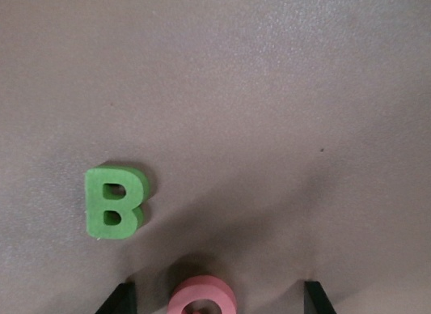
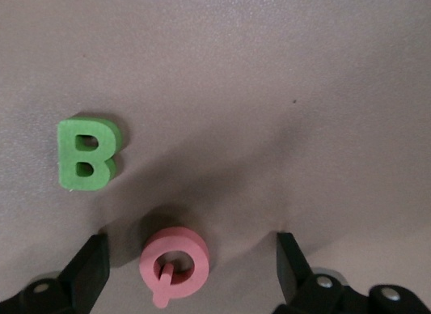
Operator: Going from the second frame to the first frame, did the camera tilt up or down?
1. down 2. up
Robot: 2. up
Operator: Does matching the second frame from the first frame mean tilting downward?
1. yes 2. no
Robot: 1. yes
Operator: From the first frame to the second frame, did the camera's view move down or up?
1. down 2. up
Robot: 1. down
